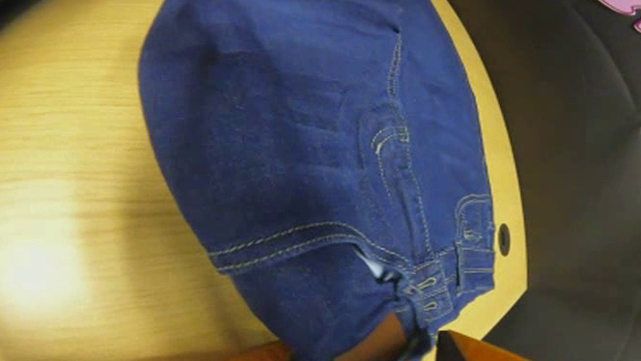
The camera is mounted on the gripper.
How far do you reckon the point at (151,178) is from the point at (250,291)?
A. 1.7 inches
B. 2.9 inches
B. 2.9 inches
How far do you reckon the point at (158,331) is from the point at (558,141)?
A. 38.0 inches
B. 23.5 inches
B. 23.5 inches
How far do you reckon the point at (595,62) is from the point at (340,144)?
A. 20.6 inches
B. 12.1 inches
A. 20.6 inches
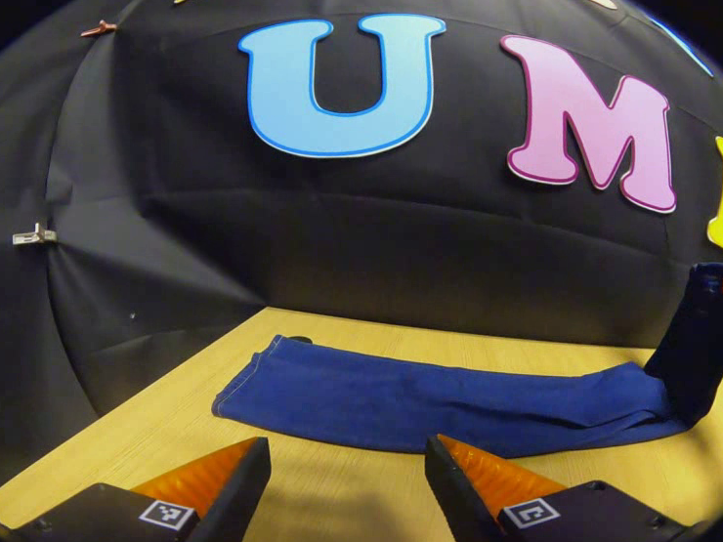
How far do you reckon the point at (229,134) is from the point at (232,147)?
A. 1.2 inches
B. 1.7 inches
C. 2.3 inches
A. 1.2 inches
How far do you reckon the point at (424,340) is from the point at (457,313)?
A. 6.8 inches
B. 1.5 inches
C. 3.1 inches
C. 3.1 inches
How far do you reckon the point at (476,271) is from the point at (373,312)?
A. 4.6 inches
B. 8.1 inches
B. 8.1 inches
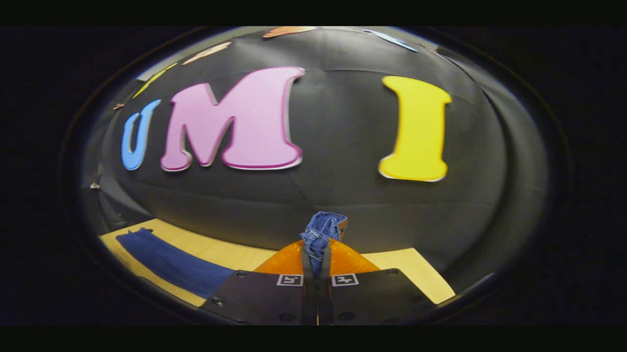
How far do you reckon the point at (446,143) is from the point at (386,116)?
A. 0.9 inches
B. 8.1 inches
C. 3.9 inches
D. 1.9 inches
B. 8.1 inches
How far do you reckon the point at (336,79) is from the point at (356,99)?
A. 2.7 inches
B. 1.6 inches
A. 2.7 inches
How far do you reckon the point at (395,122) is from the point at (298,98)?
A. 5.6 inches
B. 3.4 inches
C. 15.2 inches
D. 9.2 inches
D. 9.2 inches
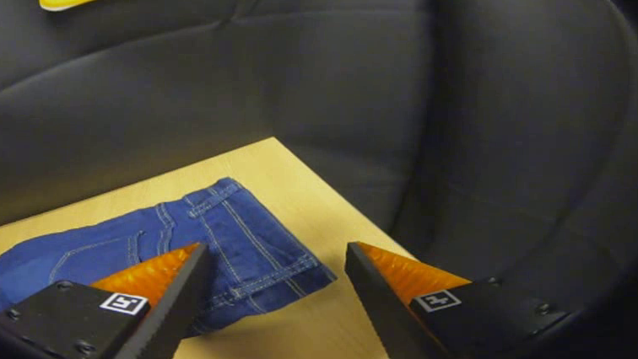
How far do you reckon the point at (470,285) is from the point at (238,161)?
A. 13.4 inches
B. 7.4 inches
A. 13.4 inches
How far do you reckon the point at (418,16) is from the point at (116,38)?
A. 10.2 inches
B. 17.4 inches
B. 17.4 inches
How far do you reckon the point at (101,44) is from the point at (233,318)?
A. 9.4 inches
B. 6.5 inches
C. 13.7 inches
C. 13.7 inches
